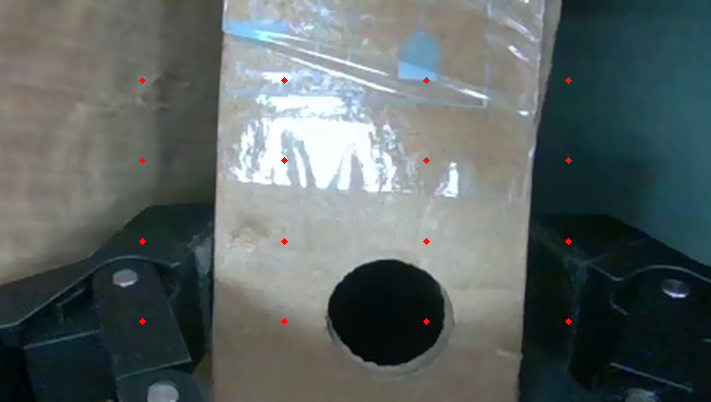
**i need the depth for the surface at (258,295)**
0.13 meters

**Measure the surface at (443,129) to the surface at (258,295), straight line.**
0.04 meters

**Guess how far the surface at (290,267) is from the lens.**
0.13 meters

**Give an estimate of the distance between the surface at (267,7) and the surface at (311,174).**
0.03 meters

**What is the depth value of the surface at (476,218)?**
0.13 meters

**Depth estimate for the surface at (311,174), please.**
0.13 meters

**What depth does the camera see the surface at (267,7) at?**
0.13 meters

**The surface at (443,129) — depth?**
0.13 meters

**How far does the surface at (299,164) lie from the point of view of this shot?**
0.13 meters

